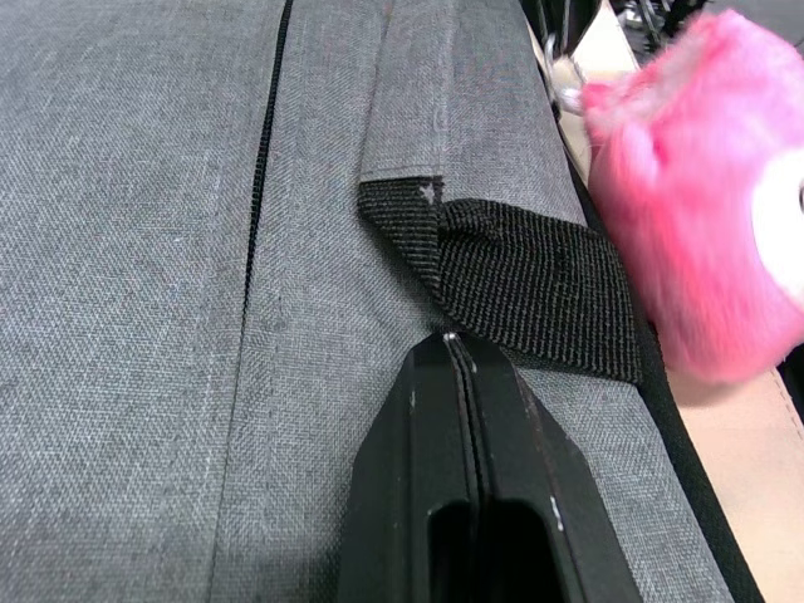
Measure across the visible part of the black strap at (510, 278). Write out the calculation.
Physical span ≈ 5.7 cm
Edges: (380, 234), (634, 321)
Span in the image = √((634 - 380)² + (321 - 234)²) = 268 px
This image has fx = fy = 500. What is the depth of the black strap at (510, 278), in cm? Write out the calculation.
Depth = focal length × physical span / span in the image = 500 × 5.7 / 268 = 10.6 cm
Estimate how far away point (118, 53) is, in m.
0.12
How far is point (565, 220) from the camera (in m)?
0.12
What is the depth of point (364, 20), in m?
0.15
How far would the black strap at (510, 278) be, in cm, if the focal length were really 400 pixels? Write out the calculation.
Depth = focal length × physical span / span in the image = 400 × 5.7 / 268 = 8.5 cm
